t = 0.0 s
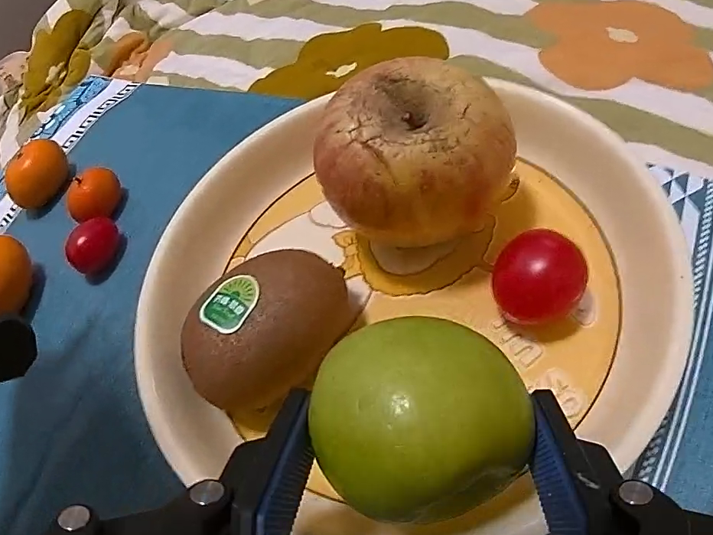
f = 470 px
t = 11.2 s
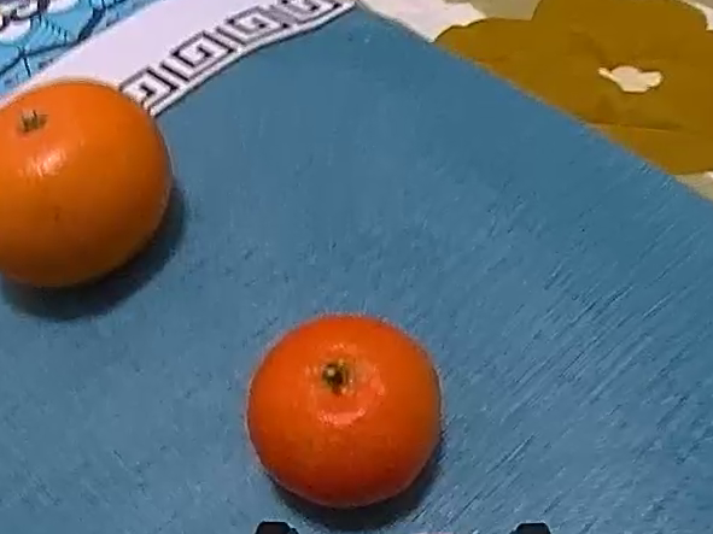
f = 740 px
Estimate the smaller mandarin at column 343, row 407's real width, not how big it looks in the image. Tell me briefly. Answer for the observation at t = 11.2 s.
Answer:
roughly 38 mm
